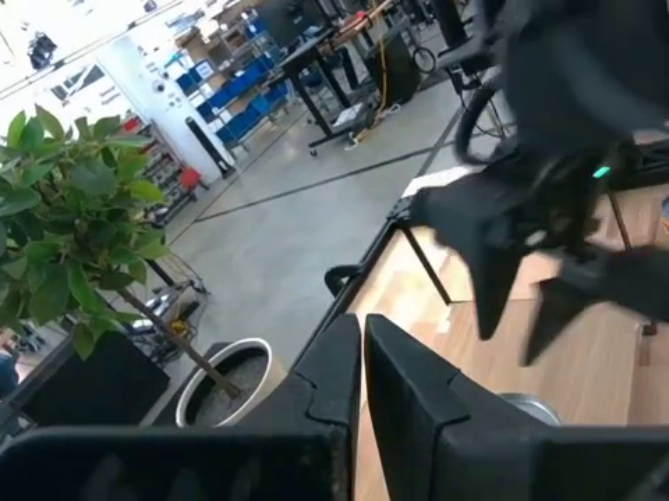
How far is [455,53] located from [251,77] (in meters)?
5.205

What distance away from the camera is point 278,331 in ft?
8.715

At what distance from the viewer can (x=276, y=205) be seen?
4.532 metres

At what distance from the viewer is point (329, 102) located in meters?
5.312

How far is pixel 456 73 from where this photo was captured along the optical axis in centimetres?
110.6

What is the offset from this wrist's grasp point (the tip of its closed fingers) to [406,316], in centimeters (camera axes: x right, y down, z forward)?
(9.5, 7.4, 53.6)

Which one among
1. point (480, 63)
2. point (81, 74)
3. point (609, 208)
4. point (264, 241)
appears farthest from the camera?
point (81, 74)

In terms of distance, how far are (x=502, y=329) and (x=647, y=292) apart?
0.254 meters

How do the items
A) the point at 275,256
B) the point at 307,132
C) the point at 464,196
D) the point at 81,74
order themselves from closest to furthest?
the point at 464,196 → the point at 275,256 → the point at 81,74 → the point at 307,132

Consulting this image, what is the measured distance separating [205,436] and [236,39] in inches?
243.11

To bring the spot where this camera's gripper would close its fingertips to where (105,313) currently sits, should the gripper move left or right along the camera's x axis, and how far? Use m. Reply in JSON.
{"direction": "left", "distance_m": 0.204}

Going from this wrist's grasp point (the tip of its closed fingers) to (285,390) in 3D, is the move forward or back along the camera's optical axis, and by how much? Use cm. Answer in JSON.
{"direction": "back", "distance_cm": 4.2}

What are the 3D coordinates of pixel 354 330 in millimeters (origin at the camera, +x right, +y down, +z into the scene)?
(4, 17, 94)

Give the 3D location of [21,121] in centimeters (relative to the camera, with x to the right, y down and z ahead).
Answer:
(-24.2, -10.0, 34.0)

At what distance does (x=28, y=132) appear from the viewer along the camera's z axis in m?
0.341

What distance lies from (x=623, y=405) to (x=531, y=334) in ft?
0.397

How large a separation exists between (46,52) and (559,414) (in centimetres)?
573.5

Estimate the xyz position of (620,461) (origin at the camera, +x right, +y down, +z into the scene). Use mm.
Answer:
(23, 17, 36)

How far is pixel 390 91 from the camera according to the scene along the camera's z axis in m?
4.846

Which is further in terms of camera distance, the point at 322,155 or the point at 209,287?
the point at 322,155

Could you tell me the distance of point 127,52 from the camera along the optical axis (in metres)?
5.177

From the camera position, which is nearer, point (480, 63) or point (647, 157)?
point (647, 157)

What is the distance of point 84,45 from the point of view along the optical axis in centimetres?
482.3

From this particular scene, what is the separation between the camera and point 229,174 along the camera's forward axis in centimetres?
645.9

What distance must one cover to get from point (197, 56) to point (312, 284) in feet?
13.100

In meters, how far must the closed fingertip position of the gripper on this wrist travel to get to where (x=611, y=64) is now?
0.155
